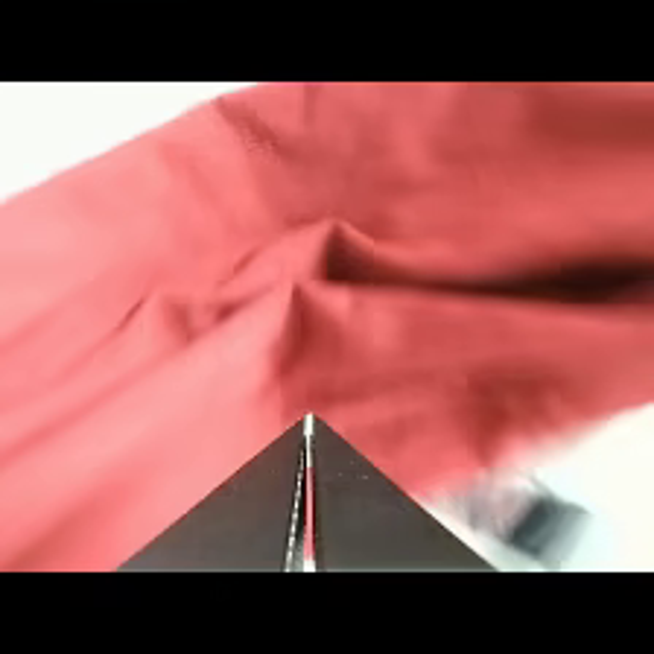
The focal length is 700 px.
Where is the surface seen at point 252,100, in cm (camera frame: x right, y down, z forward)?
(-2.1, -9.4, 27.6)

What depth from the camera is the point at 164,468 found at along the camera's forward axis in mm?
278

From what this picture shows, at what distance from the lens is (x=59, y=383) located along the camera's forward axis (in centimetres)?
25.6

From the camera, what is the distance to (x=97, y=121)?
24.5cm

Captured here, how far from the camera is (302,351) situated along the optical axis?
30.5 centimetres

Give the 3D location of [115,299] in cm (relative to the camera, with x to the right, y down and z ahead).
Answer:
(-7.1, -1.5, 26.2)

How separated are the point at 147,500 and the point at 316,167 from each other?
154 millimetres

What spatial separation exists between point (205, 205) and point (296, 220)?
0.041m

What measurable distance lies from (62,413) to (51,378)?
0.54 inches

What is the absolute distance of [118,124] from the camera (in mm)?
249

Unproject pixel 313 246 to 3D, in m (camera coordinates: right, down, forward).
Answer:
(0.004, -0.039, 0.302)

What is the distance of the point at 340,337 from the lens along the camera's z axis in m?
0.311

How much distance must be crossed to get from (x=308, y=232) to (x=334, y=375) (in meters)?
0.065

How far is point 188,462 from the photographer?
0.930 ft

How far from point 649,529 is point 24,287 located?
453 mm

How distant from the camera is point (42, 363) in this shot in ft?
0.827

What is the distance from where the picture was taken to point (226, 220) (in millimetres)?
282

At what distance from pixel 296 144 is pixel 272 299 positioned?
0.065 meters
